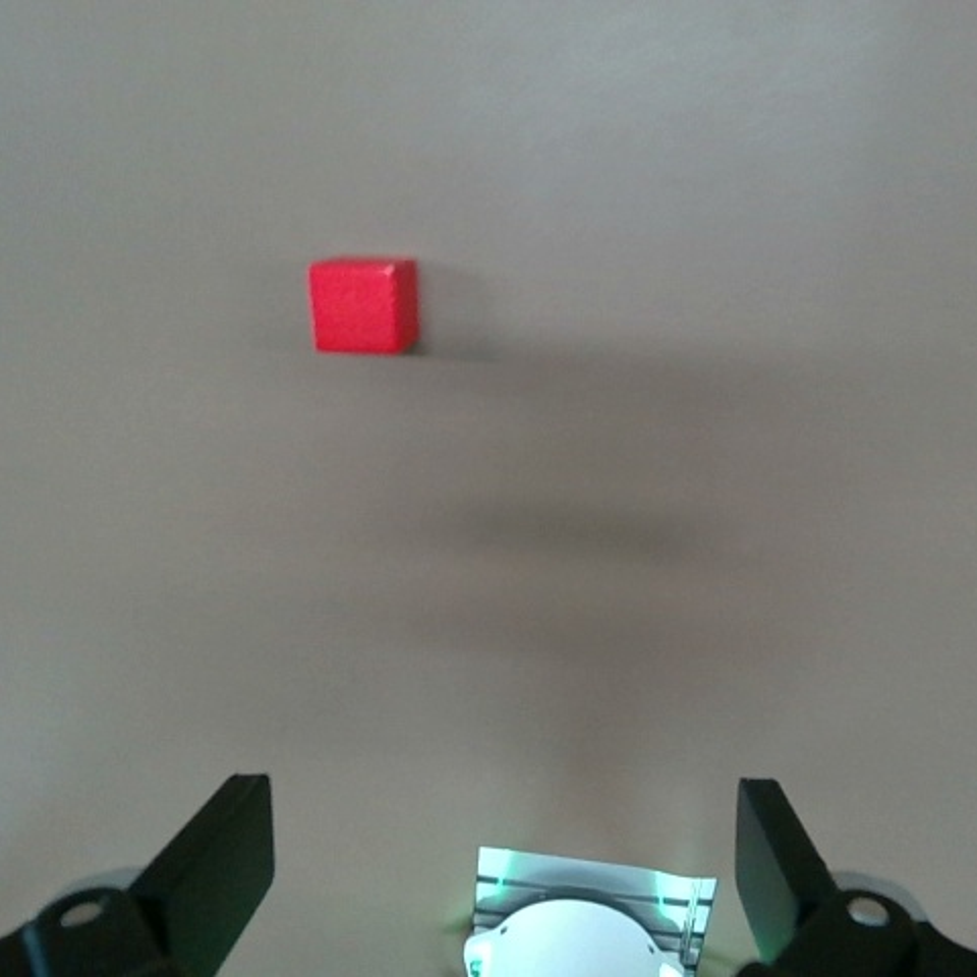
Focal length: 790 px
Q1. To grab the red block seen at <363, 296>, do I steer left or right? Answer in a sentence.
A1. In the photo, the red block seen at <363, 296> is found to the left of the gripper.

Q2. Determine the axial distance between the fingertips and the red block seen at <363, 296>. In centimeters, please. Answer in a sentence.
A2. For the fingertips to be even with the red block seen at <363, 296>, the arm must advance 28.1 cm.

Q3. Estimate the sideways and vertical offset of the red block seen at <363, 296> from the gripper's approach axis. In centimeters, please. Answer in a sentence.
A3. The in-plane displacement from the gripper axis to the red block seen at <363, 296> amounts to 9.7 cm left and 14.8 cm up.

